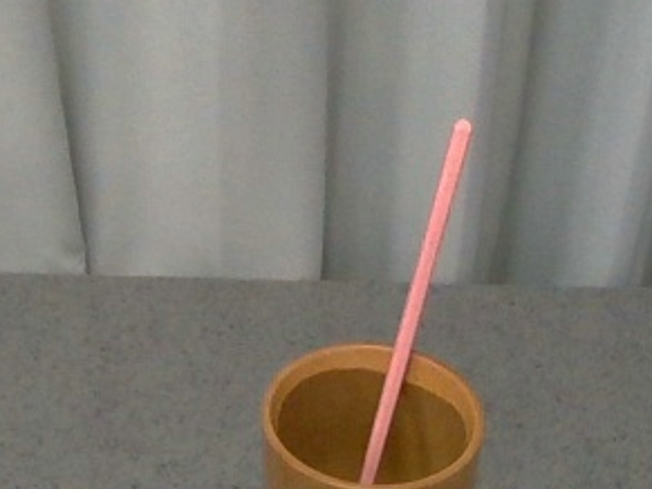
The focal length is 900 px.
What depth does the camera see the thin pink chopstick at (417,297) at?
I'd estimate 0.358 m.

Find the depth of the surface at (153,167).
0.619 m from the camera.

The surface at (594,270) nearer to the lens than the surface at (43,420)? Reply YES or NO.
NO

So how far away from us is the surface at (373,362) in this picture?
Roughly 0.370 m.

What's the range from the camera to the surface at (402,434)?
Maybe 0.371 m.

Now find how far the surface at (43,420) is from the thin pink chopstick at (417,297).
The distance is about 0.263 m.

